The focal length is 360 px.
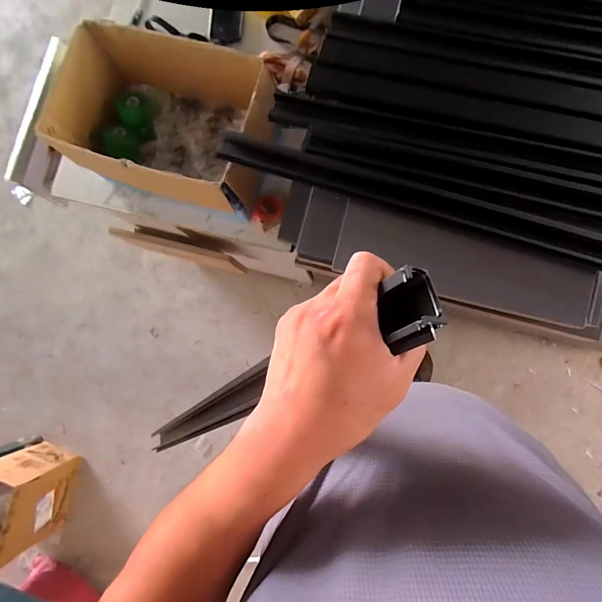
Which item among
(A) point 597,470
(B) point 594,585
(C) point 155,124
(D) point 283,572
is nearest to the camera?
(B) point 594,585

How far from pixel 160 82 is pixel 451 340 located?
1.275 metres

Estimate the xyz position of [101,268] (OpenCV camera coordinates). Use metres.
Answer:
(-0.854, -0.141, 1.532)

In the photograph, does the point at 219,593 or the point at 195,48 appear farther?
the point at 195,48

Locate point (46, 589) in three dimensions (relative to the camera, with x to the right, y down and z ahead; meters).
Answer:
(-0.986, 1.119, 1.386)

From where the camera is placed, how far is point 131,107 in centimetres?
72.3

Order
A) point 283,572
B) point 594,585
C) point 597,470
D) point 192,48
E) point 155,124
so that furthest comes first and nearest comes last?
point 597,470 → point 155,124 → point 192,48 → point 283,572 → point 594,585

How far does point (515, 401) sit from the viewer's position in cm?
134.1

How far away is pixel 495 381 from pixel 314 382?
54.95 inches

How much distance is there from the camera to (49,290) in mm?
1581

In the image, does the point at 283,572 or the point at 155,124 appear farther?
the point at 155,124

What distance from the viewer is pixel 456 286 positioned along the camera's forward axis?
611 mm

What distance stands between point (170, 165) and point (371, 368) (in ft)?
2.338

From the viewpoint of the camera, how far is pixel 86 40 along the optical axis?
0.662m

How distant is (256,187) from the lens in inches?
29.91

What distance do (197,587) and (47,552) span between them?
5.427ft

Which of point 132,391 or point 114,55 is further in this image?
point 132,391

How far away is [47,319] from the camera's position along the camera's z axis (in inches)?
60.81

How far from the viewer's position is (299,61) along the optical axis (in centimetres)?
76.6

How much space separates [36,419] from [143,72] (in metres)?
1.426

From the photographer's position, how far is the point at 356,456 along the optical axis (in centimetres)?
30.2

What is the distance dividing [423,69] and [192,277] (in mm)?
1170

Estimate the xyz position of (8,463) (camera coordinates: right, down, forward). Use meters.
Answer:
(-1.026, 0.569, 1.253)
